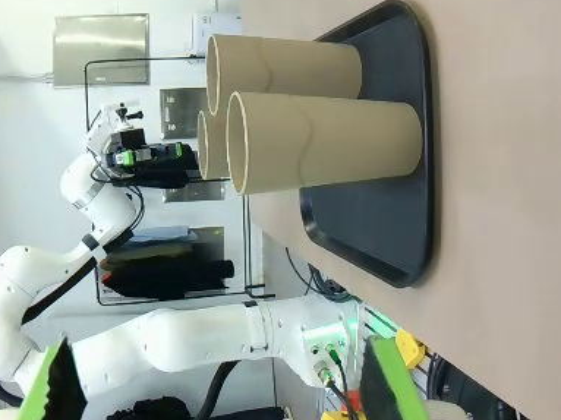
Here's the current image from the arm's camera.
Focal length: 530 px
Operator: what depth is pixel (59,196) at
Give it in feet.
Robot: 13.1 ft
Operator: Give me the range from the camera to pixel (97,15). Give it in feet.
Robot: 13.1 ft
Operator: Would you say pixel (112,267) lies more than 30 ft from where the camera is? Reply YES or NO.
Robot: NO
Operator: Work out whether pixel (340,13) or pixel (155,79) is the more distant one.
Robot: Pixel (155,79)
